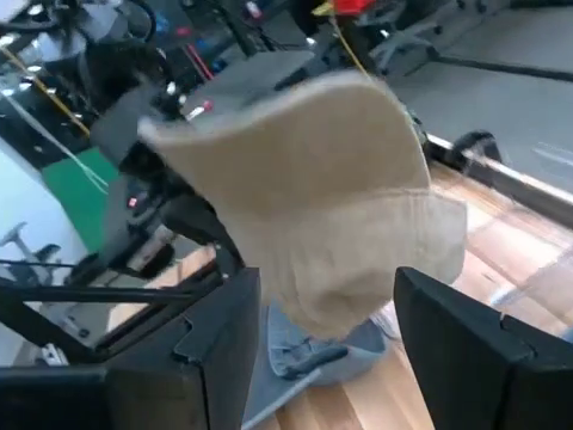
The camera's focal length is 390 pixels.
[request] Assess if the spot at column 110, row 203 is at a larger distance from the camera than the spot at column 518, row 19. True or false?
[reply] False
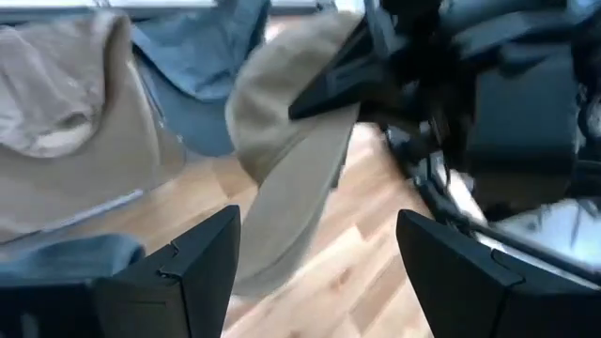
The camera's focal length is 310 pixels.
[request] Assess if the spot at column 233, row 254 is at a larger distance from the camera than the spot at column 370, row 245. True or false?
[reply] False
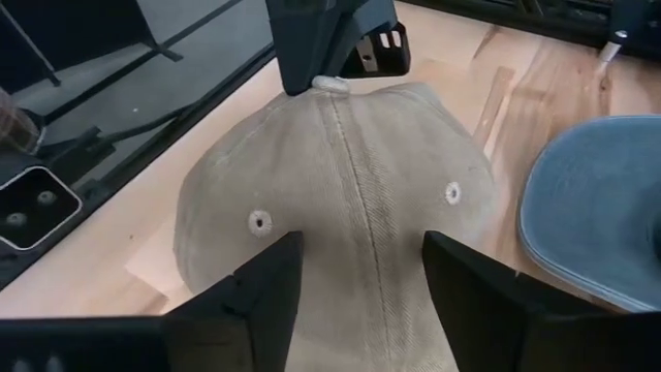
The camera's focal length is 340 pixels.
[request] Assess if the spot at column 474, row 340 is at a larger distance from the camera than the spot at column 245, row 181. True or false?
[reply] False
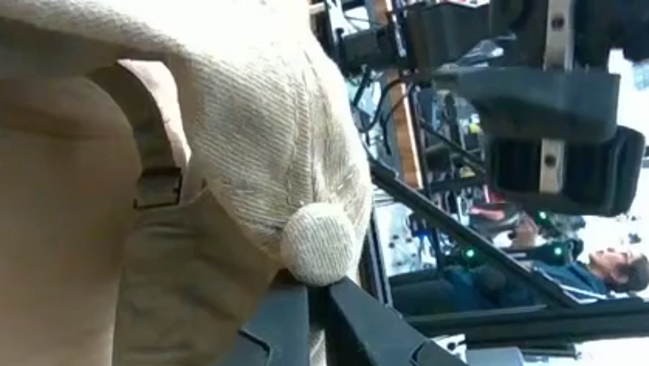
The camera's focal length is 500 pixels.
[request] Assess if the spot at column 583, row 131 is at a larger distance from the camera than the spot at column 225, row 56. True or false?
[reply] True
